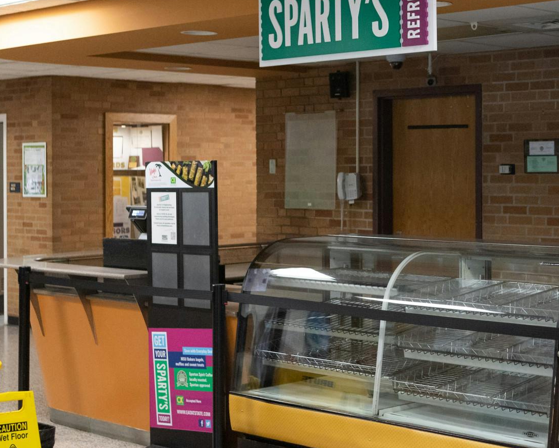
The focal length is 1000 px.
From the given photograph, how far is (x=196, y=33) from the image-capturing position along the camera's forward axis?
5590 millimetres

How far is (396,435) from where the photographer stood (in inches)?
154

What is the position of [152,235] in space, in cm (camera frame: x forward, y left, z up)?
(494, 61, -5)

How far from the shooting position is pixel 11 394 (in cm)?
427

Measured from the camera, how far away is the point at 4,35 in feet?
21.1

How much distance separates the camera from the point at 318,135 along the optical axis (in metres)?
8.15

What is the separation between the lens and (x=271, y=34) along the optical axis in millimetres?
4611

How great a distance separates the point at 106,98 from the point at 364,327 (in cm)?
602

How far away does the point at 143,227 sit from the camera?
19.1ft

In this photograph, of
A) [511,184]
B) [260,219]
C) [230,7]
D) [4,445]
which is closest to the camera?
[4,445]

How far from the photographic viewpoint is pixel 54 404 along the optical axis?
5836 mm

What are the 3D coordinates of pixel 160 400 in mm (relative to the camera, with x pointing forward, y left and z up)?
(4857, 560, -834)

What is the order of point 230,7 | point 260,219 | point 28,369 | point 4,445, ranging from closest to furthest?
1. point 4,445
2. point 230,7
3. point 28,369
4. point 260,219

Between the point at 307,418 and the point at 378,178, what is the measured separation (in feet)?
12.1

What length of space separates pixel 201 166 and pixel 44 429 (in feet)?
4.43

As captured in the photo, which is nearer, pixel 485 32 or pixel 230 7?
pixel 230 7

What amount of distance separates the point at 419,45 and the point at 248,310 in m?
1.45

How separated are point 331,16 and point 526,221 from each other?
10.1 feet

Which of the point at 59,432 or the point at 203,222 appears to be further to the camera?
the point at 59,432

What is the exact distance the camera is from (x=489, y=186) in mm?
7104

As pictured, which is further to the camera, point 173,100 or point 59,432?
point 173,100

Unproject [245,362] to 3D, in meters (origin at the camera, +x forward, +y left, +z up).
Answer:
(4.64, 0.15, -0.63)

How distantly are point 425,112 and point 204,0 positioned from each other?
285 centimetres
